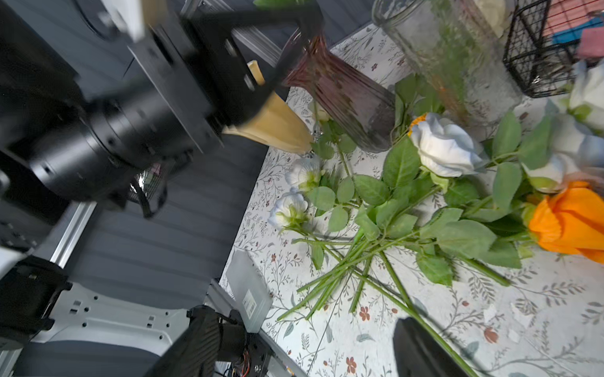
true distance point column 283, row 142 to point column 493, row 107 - 0.356 metres
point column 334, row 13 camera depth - 0.700 metres
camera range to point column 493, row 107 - 0.304 metres
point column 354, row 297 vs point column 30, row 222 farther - point column 354, row 297
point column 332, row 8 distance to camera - 0.689 metres
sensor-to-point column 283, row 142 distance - 0.544 metres
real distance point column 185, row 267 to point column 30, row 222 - 0.664 metres
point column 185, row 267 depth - 0.792 metres
